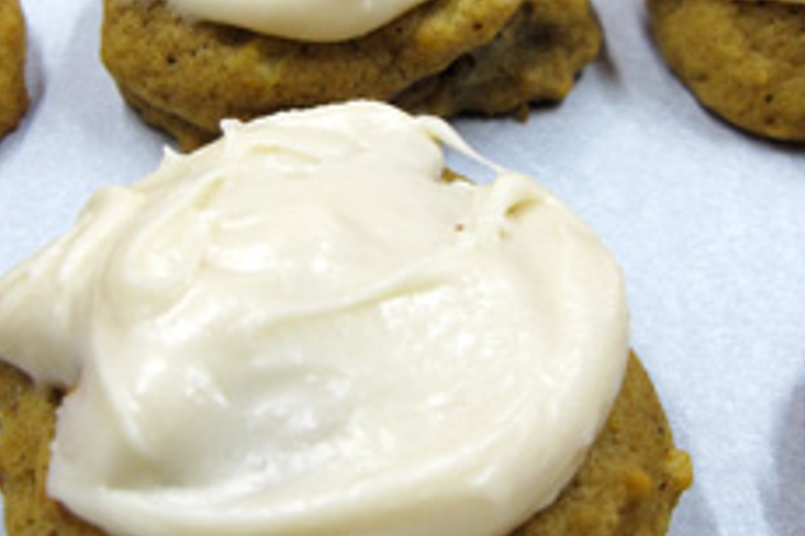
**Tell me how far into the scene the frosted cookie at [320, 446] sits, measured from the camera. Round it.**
Approx. 22 centimetres.

